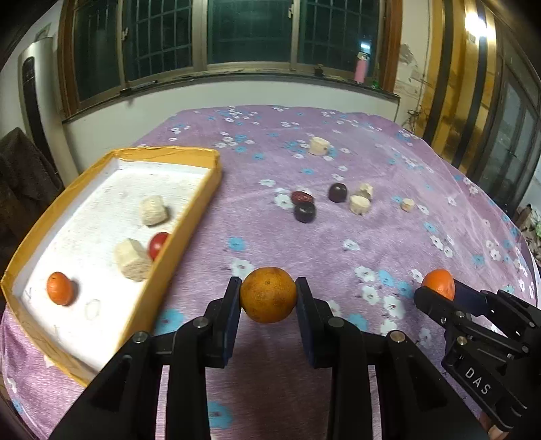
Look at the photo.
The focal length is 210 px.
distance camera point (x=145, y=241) In this image, the depth of point (x=145, y=241) is roughly 197 mm.
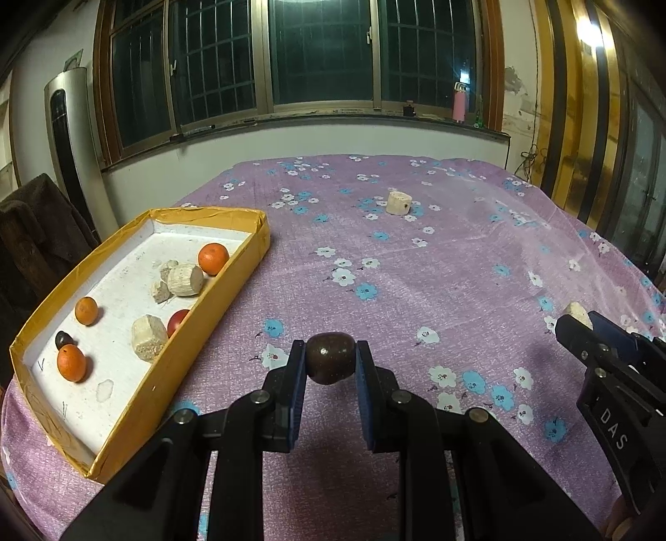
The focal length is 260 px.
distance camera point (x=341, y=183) In this image, the depth of point (x=341, y=183) is roughly 469 mm.
